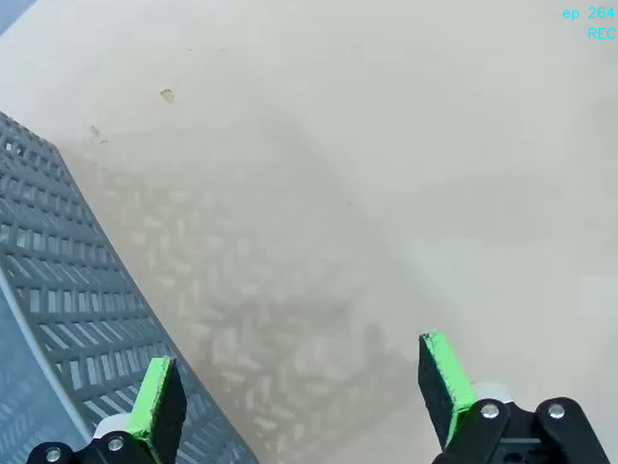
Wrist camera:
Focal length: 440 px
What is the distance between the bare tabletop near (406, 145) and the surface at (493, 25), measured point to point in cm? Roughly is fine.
11 cm.
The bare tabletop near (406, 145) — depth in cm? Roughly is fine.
25 cm.
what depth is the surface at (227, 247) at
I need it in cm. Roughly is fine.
26 cm.
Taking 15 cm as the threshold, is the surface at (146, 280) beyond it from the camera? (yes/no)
Yes.
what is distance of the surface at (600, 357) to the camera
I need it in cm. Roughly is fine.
23 cm.
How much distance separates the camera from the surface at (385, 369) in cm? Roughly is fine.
24 cm.
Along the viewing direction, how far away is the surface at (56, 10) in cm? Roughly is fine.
30 cm.
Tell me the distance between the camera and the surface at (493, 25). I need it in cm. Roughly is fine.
26 cm.
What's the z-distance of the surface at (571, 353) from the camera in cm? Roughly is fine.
23 cm.
